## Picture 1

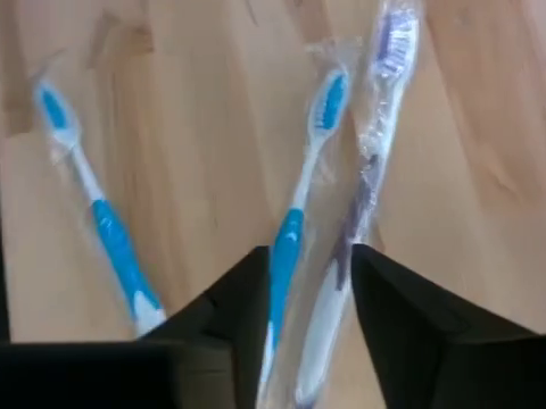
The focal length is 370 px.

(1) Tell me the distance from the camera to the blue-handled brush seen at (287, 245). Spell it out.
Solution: One hundred sixty-one millimetres
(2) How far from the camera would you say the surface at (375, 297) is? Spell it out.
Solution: Eighty-five millimetres
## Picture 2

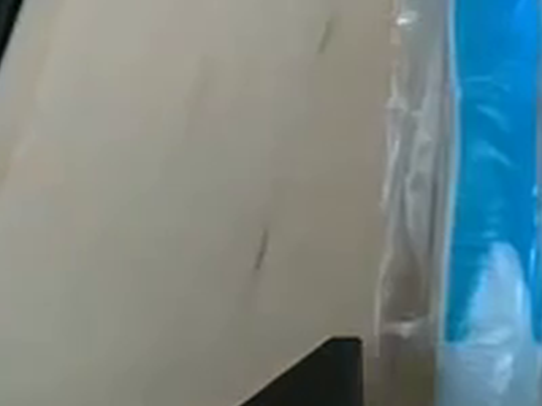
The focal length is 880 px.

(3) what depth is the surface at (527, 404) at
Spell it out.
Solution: Ninety-three millimetres
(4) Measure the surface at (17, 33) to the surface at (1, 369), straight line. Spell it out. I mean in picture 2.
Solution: Forty-three millimetres
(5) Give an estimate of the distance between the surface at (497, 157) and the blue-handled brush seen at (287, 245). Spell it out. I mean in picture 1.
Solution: Ninety-eight millimetres
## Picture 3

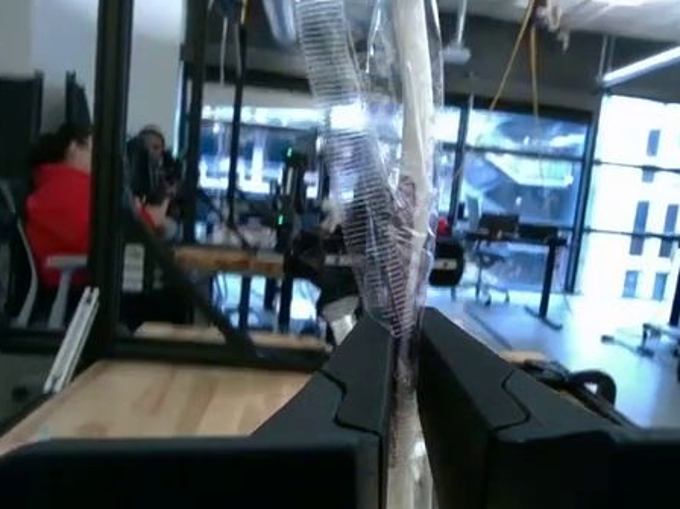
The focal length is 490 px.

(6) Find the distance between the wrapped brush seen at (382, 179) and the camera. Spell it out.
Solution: One hundred two millimetres
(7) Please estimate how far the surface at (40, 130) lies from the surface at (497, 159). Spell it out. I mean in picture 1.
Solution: Two hundred twenty-three millimetres
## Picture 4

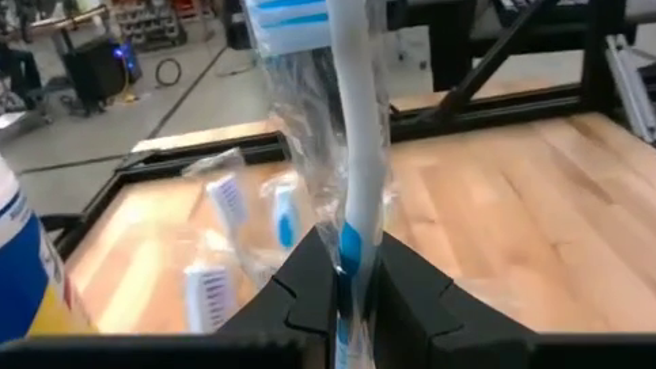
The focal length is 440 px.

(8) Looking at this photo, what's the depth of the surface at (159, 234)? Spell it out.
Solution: Five hundred thirty-nine millimetres
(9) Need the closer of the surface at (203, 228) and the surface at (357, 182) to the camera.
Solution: The surface at (357, 182)
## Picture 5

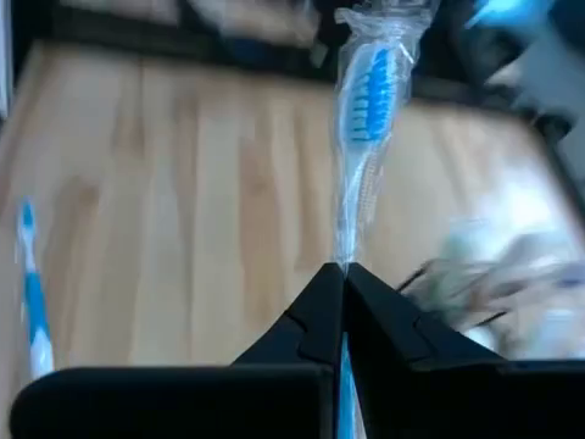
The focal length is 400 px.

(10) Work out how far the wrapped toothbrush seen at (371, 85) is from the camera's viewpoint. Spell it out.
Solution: One hundred seventeen millimetres
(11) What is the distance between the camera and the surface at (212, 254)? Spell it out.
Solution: Three hundred seventy-one millimetres
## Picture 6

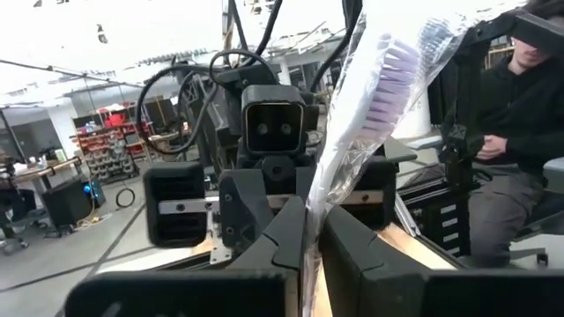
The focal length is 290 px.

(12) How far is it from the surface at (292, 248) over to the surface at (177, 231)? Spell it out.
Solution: One hundred seventy-four millimetres
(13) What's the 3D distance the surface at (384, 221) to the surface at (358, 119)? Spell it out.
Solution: One hundred seventy-four millimetres
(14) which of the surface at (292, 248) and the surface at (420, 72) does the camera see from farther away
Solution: The surface at (420, 72)
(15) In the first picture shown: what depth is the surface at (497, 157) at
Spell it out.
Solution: One hundred fifty-seven millimetres
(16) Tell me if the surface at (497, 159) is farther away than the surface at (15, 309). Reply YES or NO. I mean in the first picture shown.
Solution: NO
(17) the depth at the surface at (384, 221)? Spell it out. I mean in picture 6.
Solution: Two hundred forty-one millimetres
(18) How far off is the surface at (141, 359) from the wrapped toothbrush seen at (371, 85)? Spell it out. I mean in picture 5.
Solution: Two hundred seventy-nine millimetres
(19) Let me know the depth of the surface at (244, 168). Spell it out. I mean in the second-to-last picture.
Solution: Four hundred twenty-nine millimetres
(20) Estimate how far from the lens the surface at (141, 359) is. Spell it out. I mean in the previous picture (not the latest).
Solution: Three hundred eleven millimetres
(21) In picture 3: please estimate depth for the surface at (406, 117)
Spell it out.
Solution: One hundred millimetres
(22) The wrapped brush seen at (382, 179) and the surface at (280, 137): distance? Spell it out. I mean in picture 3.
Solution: Four thousand five hundred ten millimetres
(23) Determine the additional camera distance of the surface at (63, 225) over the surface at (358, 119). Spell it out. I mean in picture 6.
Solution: Three thousand three hundred fifty-seven millimetres
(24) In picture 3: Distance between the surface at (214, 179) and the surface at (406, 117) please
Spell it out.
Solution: Three thousand eight hundred thirty-three millimetres
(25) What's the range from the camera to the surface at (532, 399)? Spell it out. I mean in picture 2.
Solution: Ninety-three millimetres
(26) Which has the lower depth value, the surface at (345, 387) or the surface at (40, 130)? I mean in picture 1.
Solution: The surface at (345, 387)
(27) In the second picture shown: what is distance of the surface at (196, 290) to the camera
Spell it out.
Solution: One hundred twelve millimetres
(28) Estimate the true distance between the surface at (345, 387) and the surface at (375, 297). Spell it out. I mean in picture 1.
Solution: Ninety-one millimetres
